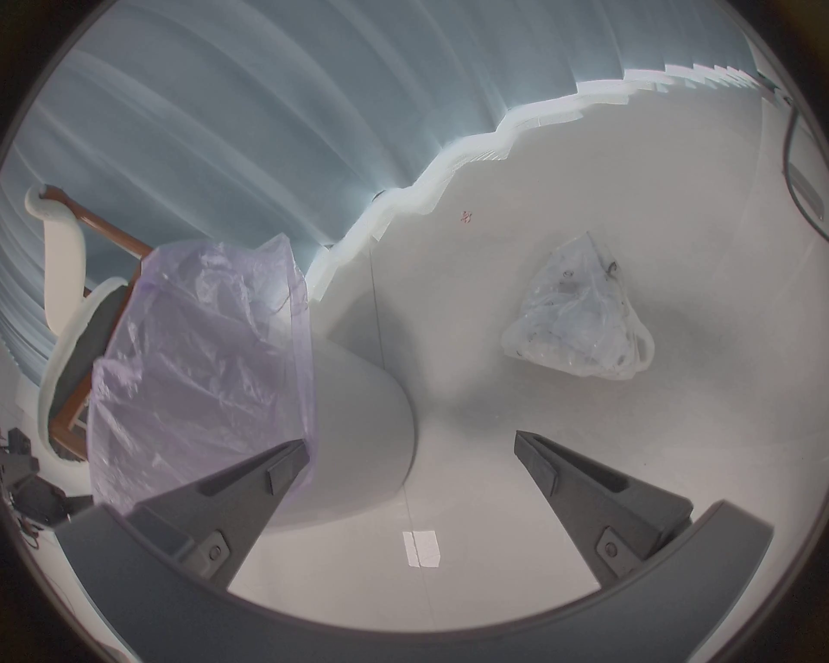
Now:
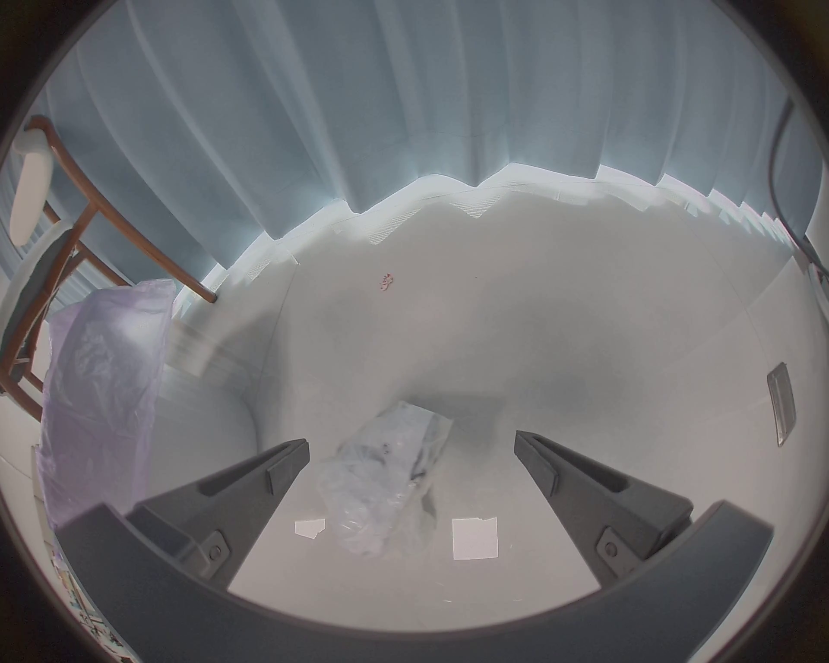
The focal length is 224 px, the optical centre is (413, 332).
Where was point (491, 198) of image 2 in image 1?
[510, 138]
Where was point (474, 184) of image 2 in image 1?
[493, 129]
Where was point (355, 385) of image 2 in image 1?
[489, 287]
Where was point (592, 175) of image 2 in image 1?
[575, 91]
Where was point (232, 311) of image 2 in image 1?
[317, 318]
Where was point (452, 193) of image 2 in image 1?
[475, 149]
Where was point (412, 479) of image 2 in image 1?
[609, 275]
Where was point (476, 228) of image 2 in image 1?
[514, 158]
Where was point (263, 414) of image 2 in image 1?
[399, 366]
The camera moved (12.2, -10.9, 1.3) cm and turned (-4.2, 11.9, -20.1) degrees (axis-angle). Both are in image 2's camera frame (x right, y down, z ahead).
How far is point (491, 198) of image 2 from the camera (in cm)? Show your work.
In image 1: (510, 138)
Lens distortion: too large to triangulate
Estimated depth ≈ 38.0 cm
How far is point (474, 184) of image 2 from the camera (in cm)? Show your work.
In image 1: (493, 129)
Lens distortion: too large to triangulate
Estimated depth ≈ 36.0 cm
